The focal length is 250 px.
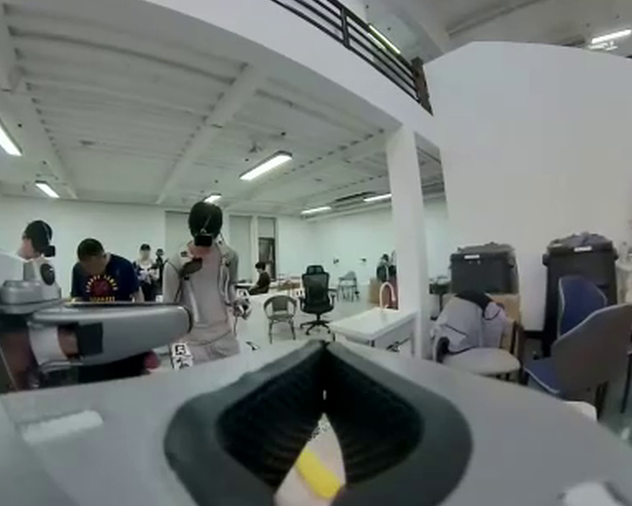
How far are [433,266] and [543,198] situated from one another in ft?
11.980

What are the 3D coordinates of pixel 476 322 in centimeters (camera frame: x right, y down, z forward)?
(108.7, 50.0, 152.5)

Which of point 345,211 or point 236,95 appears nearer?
point 236,95

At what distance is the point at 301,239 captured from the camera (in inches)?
237.33

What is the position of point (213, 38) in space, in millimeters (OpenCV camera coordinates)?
(-627, -1246, 1103)

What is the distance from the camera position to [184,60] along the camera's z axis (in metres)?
1.493

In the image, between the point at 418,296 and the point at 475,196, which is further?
the point at 475,196

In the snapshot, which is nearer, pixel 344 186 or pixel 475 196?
pixel 475 196

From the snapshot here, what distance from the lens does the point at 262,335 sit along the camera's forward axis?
14.211ft

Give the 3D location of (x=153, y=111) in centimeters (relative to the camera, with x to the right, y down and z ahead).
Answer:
(-174.1, -143.9, 211.6)

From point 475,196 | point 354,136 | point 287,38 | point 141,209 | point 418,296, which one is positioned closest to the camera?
point 287,38

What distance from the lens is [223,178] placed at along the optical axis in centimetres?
455.4

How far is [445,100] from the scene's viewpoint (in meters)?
2.753

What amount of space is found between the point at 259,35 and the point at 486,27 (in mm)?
6739

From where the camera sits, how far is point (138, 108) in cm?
200.8

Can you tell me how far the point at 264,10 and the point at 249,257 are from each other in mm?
5134

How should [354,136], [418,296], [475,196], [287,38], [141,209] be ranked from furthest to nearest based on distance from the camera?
[141,209], [354,136], [475,196], [418,296], [287,38]

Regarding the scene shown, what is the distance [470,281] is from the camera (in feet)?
6.780

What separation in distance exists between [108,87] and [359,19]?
9.156 feet

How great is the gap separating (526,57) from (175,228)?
6.970m

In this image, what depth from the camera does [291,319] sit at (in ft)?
14.121

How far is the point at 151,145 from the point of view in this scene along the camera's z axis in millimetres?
2840

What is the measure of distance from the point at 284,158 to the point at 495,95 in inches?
108.68
